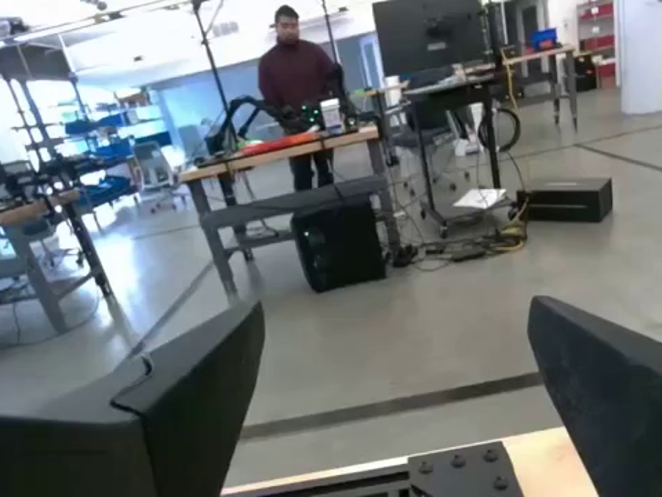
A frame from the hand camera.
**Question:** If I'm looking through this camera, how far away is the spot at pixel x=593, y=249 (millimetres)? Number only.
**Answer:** 2406

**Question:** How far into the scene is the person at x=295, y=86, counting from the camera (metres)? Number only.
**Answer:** 3.172

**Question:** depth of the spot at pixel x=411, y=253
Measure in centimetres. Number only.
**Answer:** 288.4

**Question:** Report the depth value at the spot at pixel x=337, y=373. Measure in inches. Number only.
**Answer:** 75.0

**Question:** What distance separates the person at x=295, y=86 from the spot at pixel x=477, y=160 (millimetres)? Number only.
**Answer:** 2053

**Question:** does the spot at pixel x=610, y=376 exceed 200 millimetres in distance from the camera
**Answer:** No.

